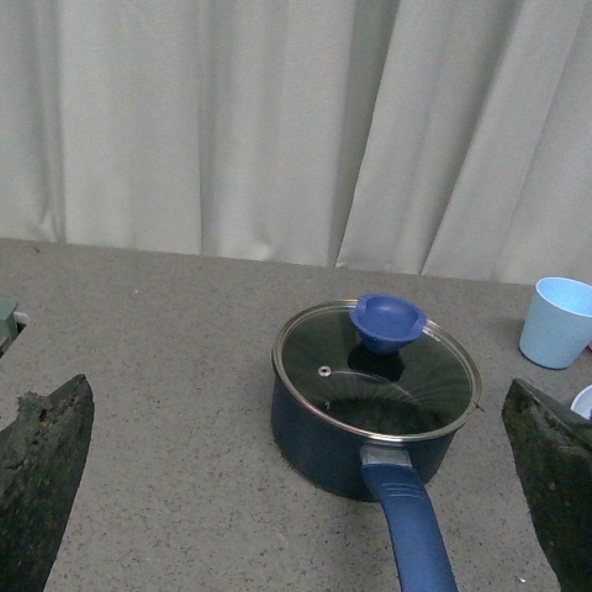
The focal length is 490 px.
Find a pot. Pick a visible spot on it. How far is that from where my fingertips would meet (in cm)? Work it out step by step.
Where the fingertips would meet: pixel (298, 393), depth ≈ 10.2 cm
Pot: pixel (374, 440), depth ≈ 34.0 cm
Forward = object depth - fingertip depth = 34.0 - 10.2 = 23.8 cm
Right of the fingertips ≈ 7.7 cm
Down from the fingertips ≈ 7.6 cm
Total distance = sqrt(forward^2 + right^2 + down^2) = sqrt(23.8^2 + 7.7^2 + 7.6^2) = 26.1 cm
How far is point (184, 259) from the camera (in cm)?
70.9
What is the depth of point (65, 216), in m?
0.710
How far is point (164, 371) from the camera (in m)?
0.508
